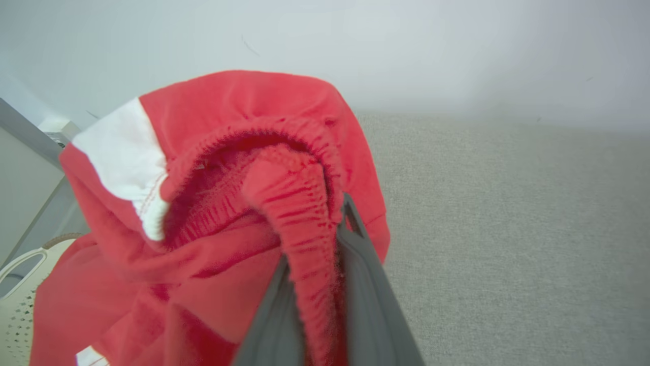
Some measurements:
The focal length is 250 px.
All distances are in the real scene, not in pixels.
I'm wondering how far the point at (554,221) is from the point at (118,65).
29.2 in.
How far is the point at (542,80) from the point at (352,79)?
12.6 in.
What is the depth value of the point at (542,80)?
15.7 in.
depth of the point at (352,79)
17.5 in.
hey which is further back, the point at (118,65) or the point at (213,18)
The point at (118,65).
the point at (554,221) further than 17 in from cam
No.
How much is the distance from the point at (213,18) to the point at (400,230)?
17.3 in.
